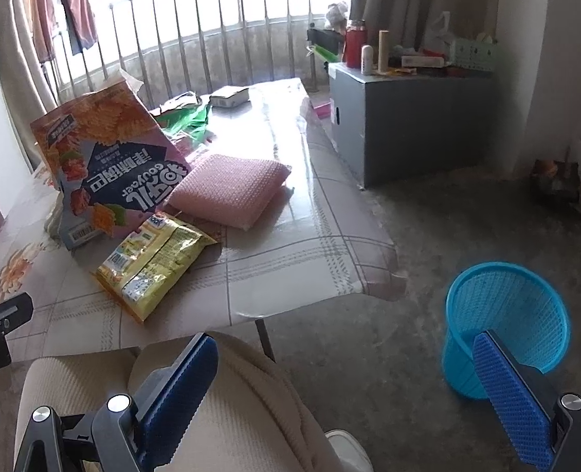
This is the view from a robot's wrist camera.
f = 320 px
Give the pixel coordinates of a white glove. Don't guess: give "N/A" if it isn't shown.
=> N/A
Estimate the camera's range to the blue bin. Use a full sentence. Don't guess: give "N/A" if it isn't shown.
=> The camera sees the blue bin at a depth of 545 mm.
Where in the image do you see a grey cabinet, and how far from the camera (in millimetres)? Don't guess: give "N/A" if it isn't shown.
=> (411, 118), 962 mm
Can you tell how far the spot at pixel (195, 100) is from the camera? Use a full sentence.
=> From where the picture was taken, the spot at pixel (195, 100) is about 610 mm away.
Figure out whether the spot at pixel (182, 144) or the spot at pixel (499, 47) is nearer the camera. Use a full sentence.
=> Of the spot at pixel (499, 47) and the spot at pixel (182, 144), the camera is closer to the spot at pixel (182, 144).
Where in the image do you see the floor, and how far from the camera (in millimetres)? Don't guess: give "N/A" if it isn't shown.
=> (441, 200), 1010 mm
